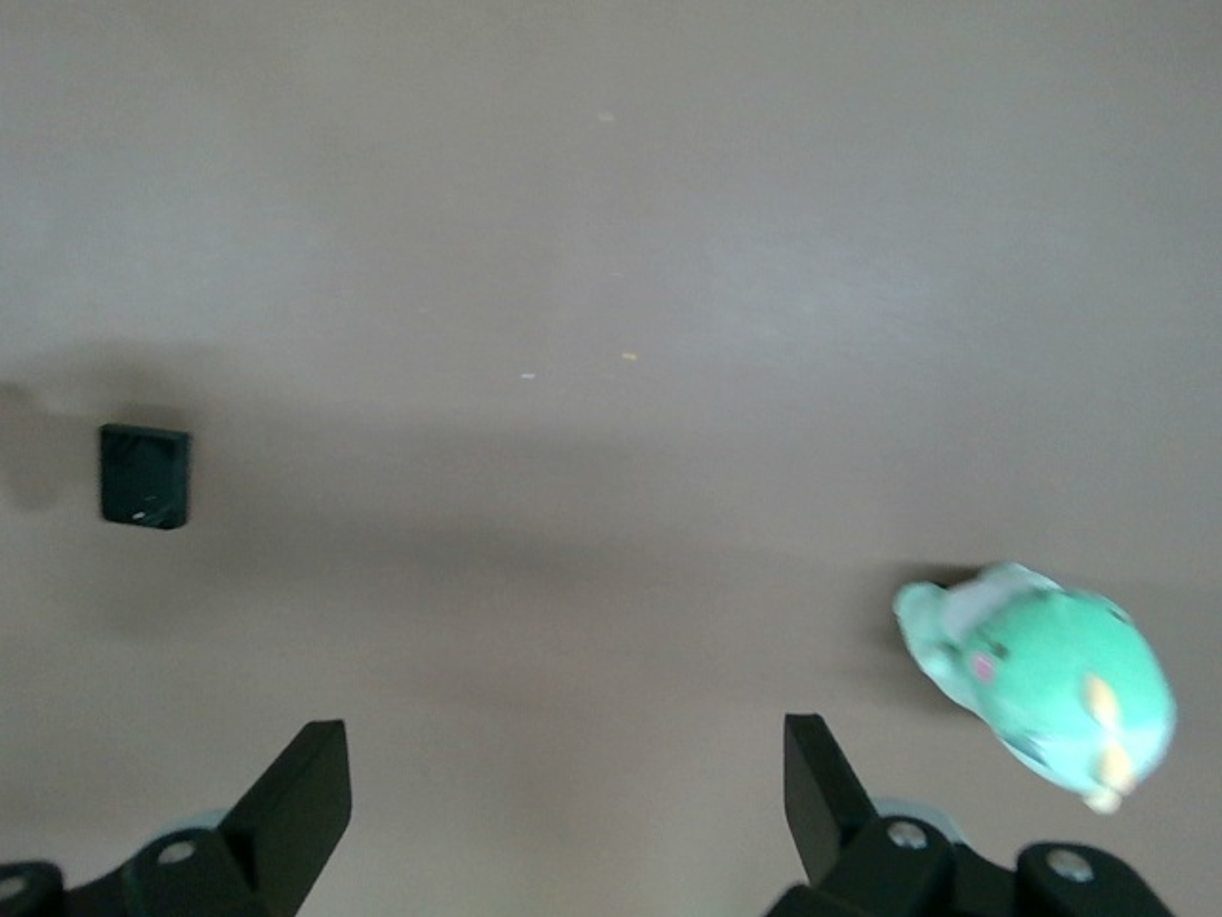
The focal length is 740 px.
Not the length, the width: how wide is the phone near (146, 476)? Probably around 7.6 centimeters.
